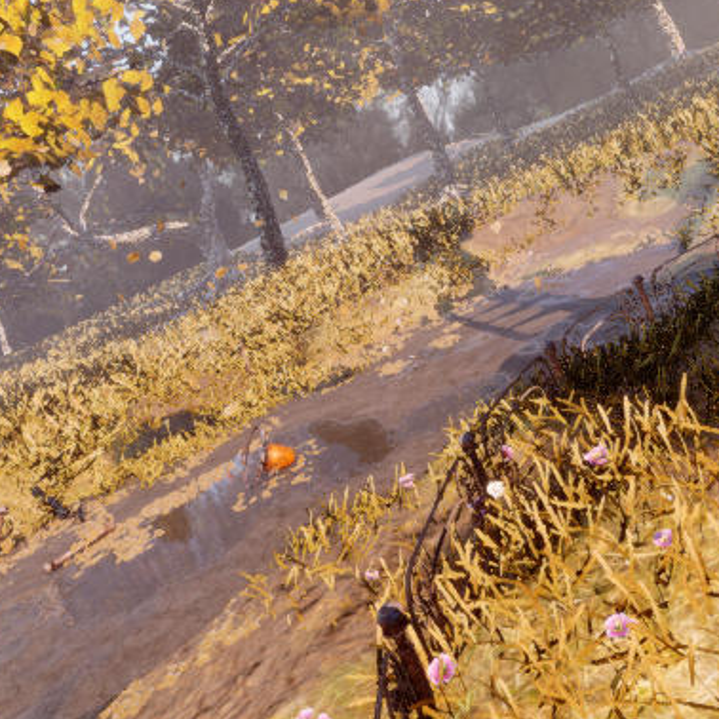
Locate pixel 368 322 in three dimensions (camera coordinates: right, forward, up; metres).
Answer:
(0.32, 18.30, 1.20)

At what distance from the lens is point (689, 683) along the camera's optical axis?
10.0 ft

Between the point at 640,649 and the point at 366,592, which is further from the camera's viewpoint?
the point at 366,592

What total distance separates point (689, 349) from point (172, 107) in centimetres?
4682

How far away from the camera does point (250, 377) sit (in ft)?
56.2

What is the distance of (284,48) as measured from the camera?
148 feet

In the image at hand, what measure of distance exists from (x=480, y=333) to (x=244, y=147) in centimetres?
2044

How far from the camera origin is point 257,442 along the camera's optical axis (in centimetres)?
1309

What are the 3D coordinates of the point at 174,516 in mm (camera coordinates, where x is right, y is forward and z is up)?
(-3014, 11140, -2499)

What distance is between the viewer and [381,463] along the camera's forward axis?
942 cm

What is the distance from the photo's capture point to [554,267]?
1656 cm

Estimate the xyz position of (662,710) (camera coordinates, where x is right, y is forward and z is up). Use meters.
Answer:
(1.46, 3.05, -1.64)

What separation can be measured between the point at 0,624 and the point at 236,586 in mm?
4296

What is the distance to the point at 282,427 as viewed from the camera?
529 inches

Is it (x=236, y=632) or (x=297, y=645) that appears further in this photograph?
(x=236, y=632)

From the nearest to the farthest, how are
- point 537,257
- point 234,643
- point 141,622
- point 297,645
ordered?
point 297,645 → point 234,643 → point 141,622 → point 537,257

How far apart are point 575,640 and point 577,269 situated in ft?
44.7

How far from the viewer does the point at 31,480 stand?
1484cm

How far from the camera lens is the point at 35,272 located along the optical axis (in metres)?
74.5

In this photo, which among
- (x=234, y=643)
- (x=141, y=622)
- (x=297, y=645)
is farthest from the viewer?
(x=141, y=622)

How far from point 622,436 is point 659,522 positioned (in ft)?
5.67

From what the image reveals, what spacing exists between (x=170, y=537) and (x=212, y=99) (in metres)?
24.7

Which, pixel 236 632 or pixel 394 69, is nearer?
pixel 236 632
